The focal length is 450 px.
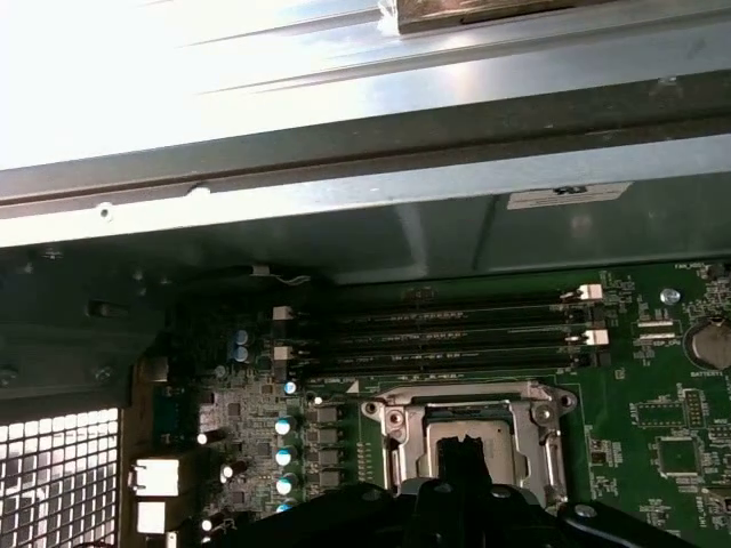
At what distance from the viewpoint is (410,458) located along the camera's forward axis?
21.4 centimetres

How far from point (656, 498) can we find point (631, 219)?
135 mm

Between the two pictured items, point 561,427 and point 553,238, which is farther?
point 561,427

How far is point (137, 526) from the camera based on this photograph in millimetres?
213

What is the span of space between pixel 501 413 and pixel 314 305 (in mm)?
108

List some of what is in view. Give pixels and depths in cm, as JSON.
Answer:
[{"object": "flat metal cpu cover", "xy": [393, 428], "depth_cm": 22.0}]

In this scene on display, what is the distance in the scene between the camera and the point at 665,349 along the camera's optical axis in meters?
0.208

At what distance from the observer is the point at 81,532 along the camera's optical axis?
0.189 m

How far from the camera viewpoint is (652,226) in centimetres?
15.8

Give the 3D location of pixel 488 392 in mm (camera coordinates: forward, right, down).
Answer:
(218, 60, 53)

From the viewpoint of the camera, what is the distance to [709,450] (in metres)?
0.199

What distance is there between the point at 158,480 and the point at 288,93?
0.234m

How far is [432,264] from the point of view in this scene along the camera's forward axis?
0.203 metres

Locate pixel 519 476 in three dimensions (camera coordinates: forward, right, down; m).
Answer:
(0.205, 0.071, 0.089)

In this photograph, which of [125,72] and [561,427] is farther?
[125,72]

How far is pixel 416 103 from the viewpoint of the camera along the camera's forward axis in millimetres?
273

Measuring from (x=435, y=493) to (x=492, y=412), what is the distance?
0.374 feet

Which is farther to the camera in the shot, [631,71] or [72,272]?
[631,71]
